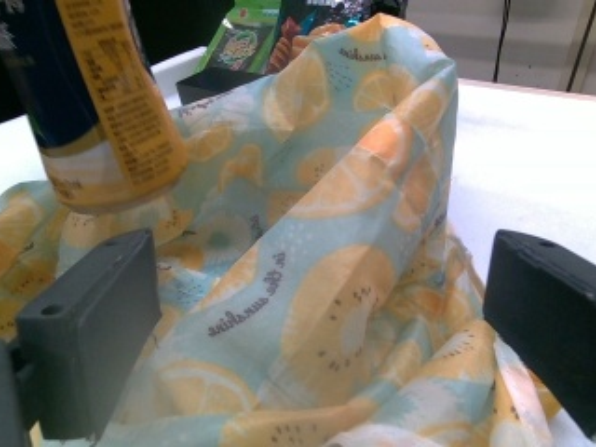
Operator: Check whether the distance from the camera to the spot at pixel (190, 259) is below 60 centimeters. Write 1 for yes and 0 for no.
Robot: 1
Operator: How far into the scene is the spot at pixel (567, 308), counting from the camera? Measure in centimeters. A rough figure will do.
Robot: I'd say 7 centimeters.
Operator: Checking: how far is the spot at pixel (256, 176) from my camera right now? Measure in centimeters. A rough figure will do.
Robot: About 24 centimeters from the camera.
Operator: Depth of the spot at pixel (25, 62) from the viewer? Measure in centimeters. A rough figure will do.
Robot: Depth: 13 centimeters.
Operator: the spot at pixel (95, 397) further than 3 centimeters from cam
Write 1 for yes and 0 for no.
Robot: 1
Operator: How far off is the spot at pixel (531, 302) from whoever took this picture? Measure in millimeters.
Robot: About 81 millimeters from the camera.
